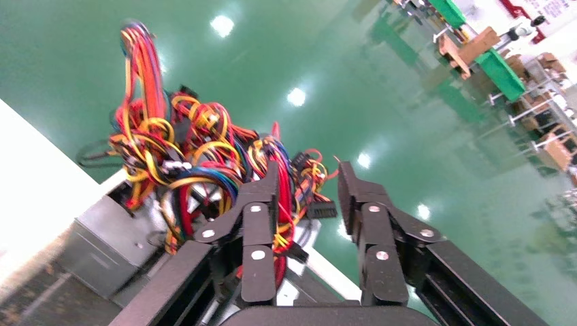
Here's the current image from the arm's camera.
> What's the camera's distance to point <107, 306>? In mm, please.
Approximately 245 mm.
